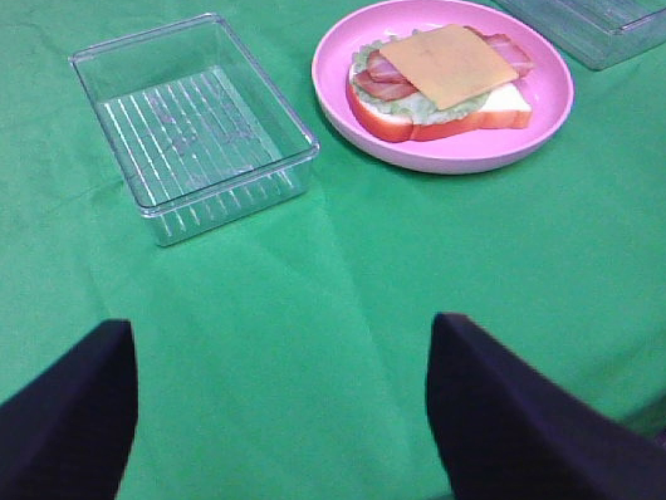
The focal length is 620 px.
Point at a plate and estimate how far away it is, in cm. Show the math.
Location: (478, 150)
Edges: (314, 54), (565, 117)
Apparent span = √((565 − 314)² + (117 − 54)²) = 259 px
Actual span ≈ 20.6 cm
Distance = focal length × actual span / apparent span = 620 × 20.6 / 259 = 49.3 cm
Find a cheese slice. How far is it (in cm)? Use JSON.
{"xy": [450, 64], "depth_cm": 51.8}
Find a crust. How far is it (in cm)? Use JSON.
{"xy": [395, 130], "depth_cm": 48.9}
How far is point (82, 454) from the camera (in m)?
0.091
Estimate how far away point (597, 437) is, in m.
0.077
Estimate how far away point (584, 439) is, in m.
0.076
